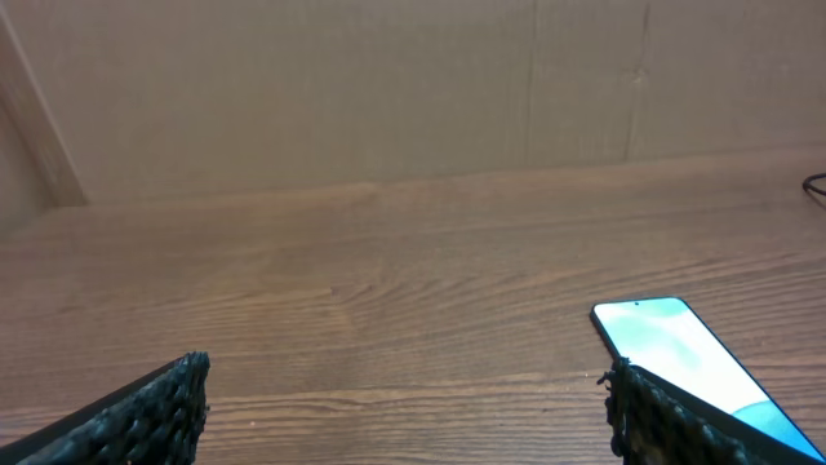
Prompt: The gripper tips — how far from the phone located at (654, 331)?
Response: Approximately 28.3 cm.

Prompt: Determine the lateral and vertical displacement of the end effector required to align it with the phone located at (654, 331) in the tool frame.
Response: 18.0 cm to the right / 12.9 cm down.

